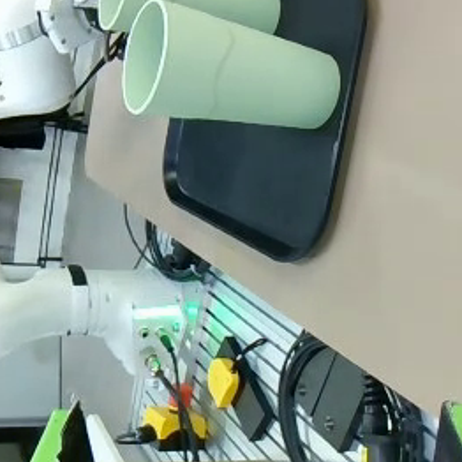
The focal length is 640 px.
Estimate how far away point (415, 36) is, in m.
0.435
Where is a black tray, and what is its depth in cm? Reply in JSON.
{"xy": [254, 180], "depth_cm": 61.9}
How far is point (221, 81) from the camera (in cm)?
44.9
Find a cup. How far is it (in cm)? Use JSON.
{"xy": [196, 64], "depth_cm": 43.1}
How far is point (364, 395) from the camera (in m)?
0.644
